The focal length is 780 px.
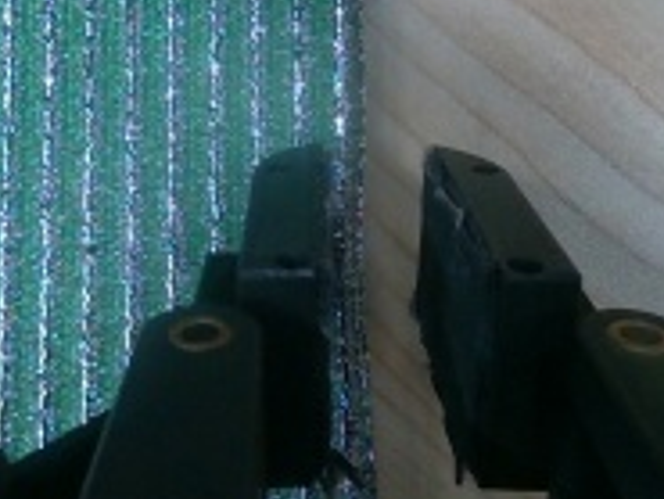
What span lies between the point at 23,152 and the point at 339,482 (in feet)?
0.209

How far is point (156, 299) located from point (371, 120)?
4.7 cm

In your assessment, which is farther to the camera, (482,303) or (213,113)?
(213,113)

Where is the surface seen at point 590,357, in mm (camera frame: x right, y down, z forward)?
(23, 9, 72)

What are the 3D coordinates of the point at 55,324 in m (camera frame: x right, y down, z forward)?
(-0.039, 0.010, 0.108)

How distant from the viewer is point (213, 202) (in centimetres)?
10.8

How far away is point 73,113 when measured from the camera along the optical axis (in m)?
0.107

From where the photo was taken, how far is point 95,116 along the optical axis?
10.7cm

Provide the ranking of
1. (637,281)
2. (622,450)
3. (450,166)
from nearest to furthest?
(622,450) → (450,166) → (637,281)

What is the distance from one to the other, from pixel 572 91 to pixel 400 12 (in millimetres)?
31

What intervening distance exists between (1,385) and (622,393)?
0.256 feet

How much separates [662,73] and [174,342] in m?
0.098

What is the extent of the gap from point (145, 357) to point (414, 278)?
0.207ft

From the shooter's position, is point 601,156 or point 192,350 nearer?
point 192,350

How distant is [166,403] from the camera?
0.210ft

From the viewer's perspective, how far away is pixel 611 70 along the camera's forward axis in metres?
0.130

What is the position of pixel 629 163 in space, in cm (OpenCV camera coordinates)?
(4.9, -1.4, 12.9)

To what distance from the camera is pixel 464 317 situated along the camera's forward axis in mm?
84

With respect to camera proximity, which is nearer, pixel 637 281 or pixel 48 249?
pixel 48 249

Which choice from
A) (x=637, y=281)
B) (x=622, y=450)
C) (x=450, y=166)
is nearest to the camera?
(x=622, y=450)

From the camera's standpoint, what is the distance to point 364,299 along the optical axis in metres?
0.127

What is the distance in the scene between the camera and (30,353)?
0.106 meters

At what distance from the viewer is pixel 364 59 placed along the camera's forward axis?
12.9cm
